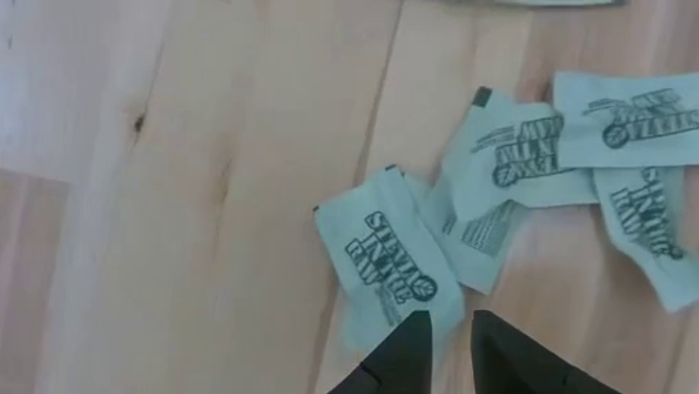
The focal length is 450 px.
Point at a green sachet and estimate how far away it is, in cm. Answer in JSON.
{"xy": [641, 192], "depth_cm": 15.0}
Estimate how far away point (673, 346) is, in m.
0.16
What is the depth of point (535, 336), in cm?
15.5
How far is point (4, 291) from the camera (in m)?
0.15
